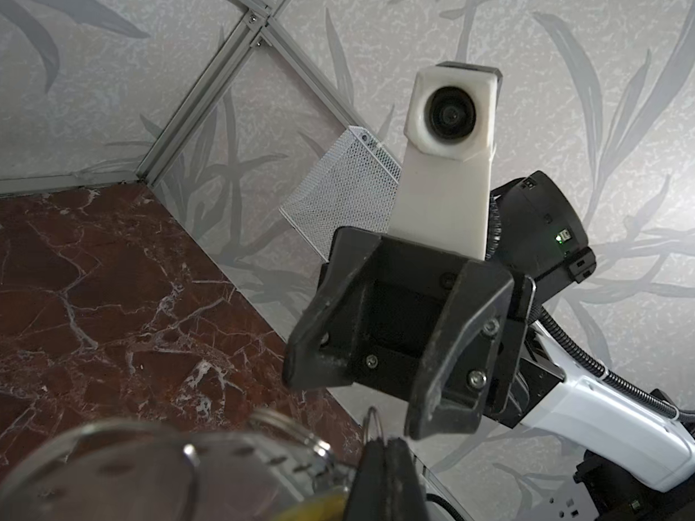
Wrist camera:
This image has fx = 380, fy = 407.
depth from camera for the spot at pixel (x=203, y=178)
(in mm)
790 mm
If I'm looking through this camera, how far away is the spot at pixel (x=111, y=140) in mm?
678 mm
What's the straight distance from the spot at pixel (x=578, y=159) over to the spot at pixel (x=609, y=424) in mm?
448 mm
What depth would a depth sensor at the camera report for the spot at pixel (x=303, y=385) in mm?
127 mm
What distance separates the spot at pixel (x=647, y=186) from the camera in mm?
567 mm
